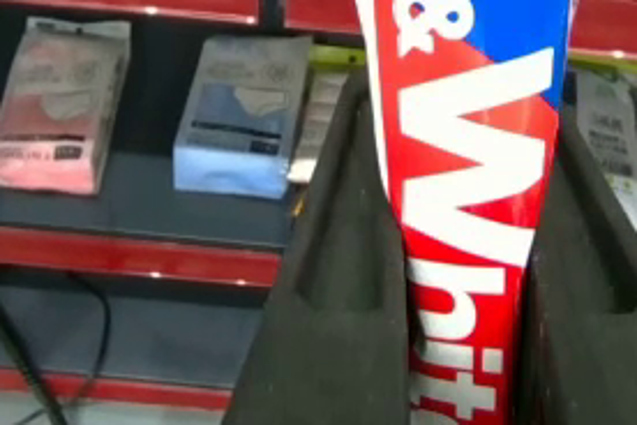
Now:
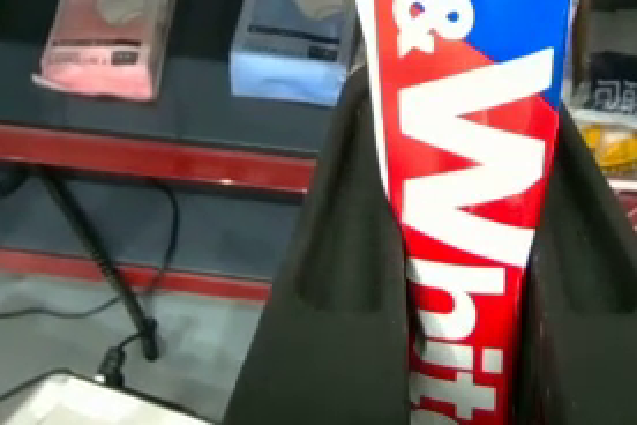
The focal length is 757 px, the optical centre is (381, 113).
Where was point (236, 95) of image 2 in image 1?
[178, 189]
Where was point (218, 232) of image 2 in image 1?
[150, 336]
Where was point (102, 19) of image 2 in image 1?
[46, 115]
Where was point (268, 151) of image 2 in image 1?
[209, 243]
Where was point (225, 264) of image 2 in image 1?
[157, 369]
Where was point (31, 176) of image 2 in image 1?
out of view
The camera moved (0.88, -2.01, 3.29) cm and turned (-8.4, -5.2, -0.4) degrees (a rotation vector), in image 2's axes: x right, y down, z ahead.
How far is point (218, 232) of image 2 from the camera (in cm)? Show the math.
Match in image 1: (150, 336)
Lens distortion: small
Without the rotation = (150, 336) rotated by (8.4, 5.2, 0.4) degrees = (228, 215)
Parallax in y = 215 − 232 = -17 px
Pixels from centre = 215 − 113 = 102 px
Depth = (focal length × move down − pixels from centre × move ahead) / parallax = (757 × (-2.01) − 102 × 3.29) / (-17) = (-1521.57 − 335.58) / (-17) = -1857.15 / (-17) = 109.2 cm
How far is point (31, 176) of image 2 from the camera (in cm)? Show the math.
Match in image 1: out of view, so can't triangulate
Estimated depth ≈ 112.4 cm
